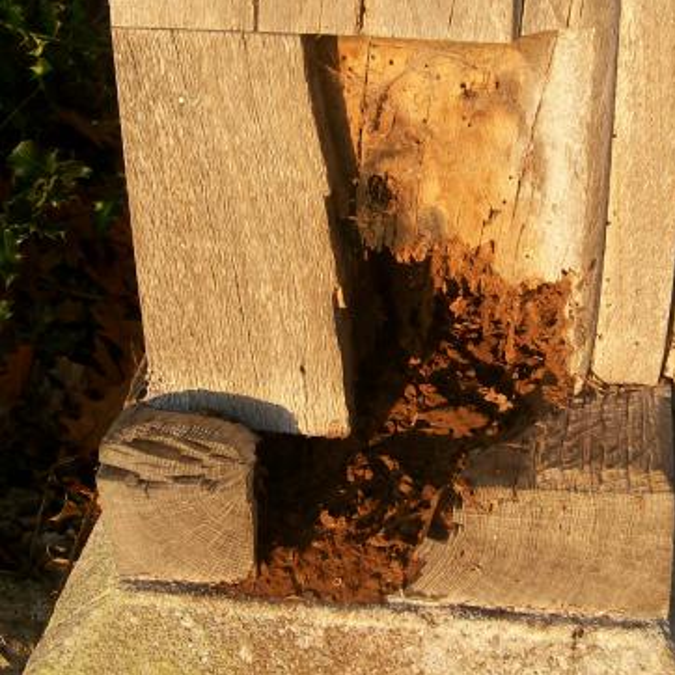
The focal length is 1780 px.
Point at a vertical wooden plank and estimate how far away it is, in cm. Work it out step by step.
Location: (234, 230)
Edges: (192, 32), (271, 427)
Size in the image = √((271 - 192)² + (427 - 32)²) = 403 px
Physical size ≈ 20.5 cm
Distance from the camera = focal length × physical size / size in the image = 1780 × 20.5 / 403 = 90.5 cm
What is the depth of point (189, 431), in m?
0.941
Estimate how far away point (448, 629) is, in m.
0.953
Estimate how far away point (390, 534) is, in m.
0.953
